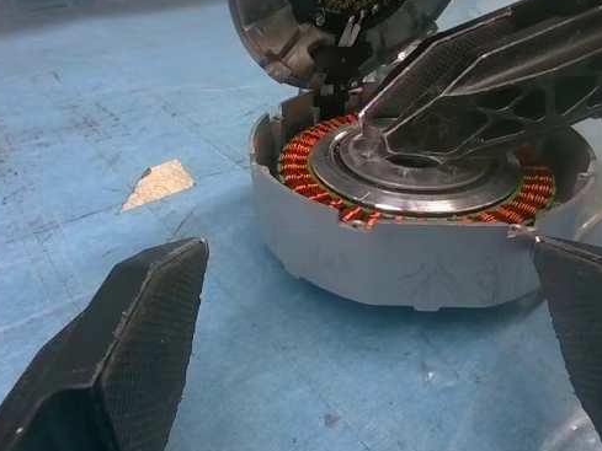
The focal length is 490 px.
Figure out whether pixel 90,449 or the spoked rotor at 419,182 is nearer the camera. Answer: pixel 90,449
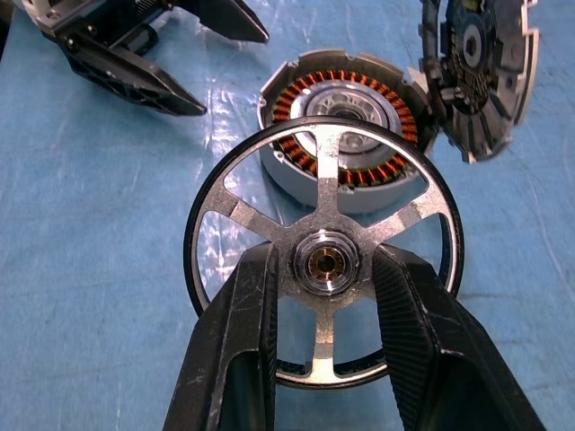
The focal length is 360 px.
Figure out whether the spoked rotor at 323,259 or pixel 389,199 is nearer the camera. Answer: the spoked rotor at 323,259
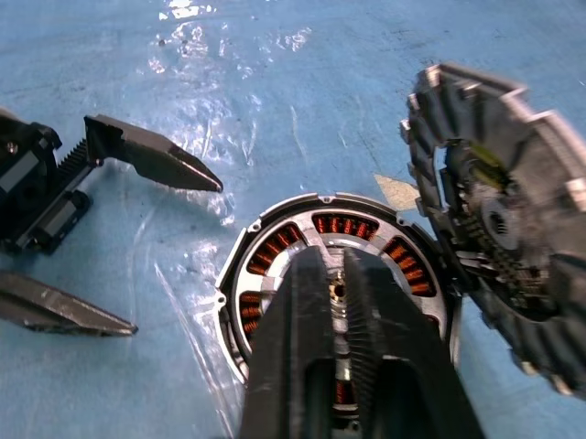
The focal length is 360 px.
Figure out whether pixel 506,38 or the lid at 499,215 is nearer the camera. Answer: the lid at 499,215
